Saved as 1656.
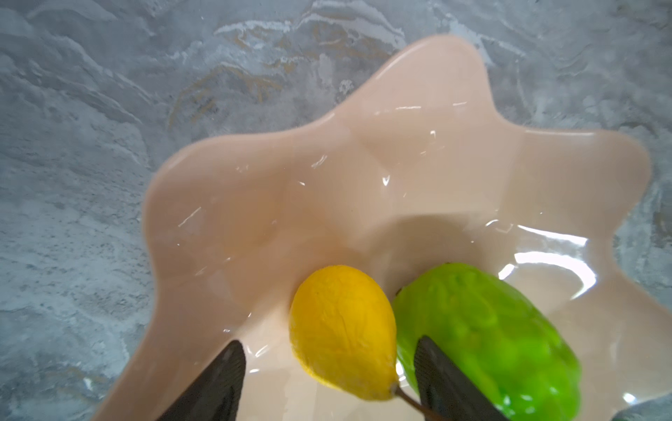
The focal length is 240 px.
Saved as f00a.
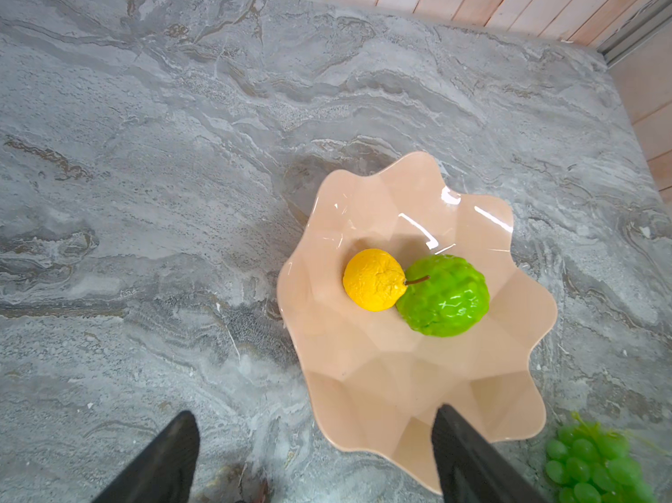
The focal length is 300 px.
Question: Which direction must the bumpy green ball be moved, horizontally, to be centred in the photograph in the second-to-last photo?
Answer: left

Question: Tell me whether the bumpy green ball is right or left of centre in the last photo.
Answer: right

